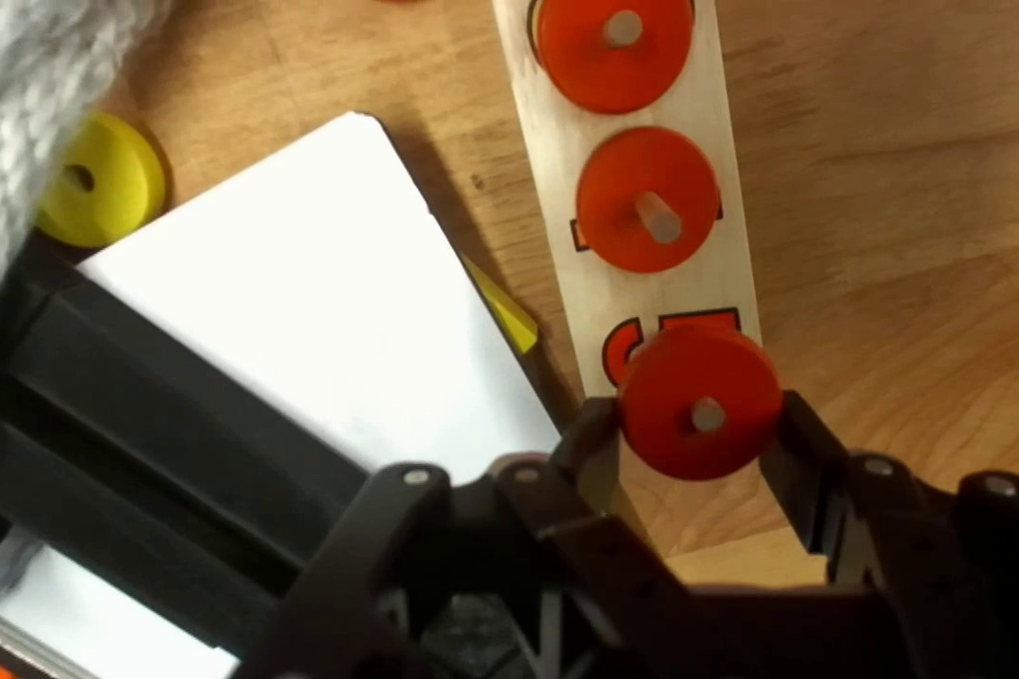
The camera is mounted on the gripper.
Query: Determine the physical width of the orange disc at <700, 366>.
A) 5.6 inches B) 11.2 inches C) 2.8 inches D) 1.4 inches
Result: D) 1.4 inches
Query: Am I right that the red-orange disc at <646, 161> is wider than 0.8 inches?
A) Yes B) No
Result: A) Yes
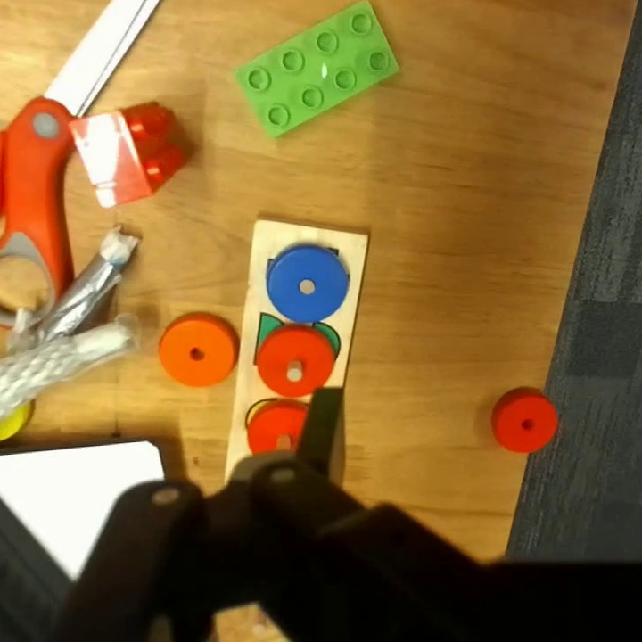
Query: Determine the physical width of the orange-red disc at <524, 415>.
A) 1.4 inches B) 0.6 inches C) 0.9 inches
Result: A) 1.4 inches
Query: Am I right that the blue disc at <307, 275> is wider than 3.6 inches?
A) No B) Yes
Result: A) No
